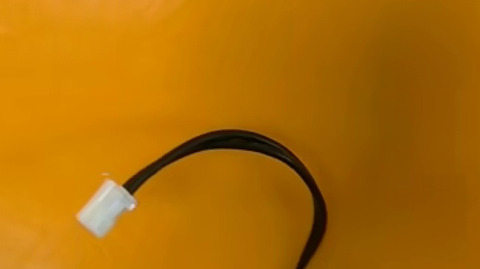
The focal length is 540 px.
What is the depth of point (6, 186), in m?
0.106
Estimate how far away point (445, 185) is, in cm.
11.4
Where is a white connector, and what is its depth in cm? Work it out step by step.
Location: (104, 209)
Opposite edges: (86, 227), (125, 189)
Size in the image = sqrt((125 - 86)^2 + (227 - 189)^2) = 54 px
Actual size ≈ 1.1 cm
Distance = focal length * actual size / size in the image = 540 * 1.1 / 54 = 11.0 cm
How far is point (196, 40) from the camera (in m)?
0.100
